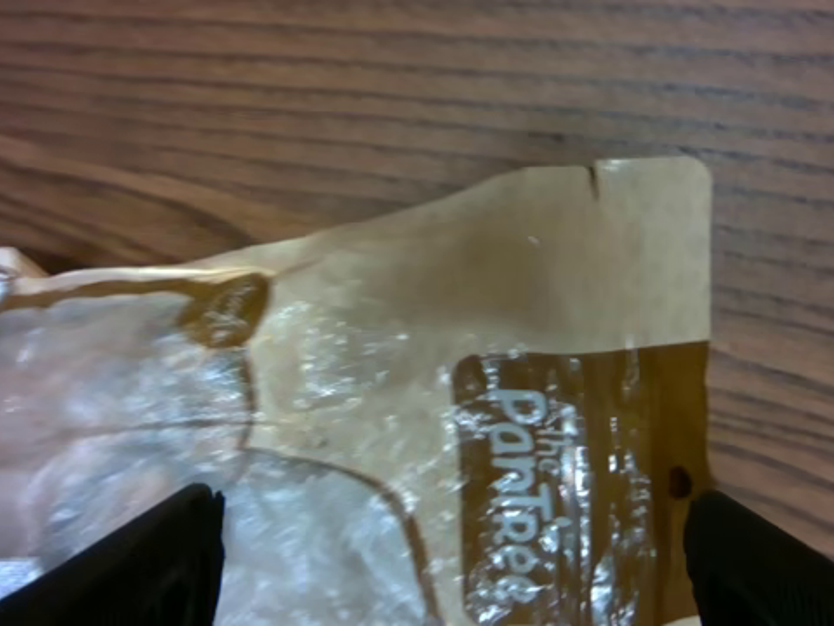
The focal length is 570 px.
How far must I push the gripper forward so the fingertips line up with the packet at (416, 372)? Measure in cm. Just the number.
4.2

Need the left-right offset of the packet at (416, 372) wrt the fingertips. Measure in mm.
left 12

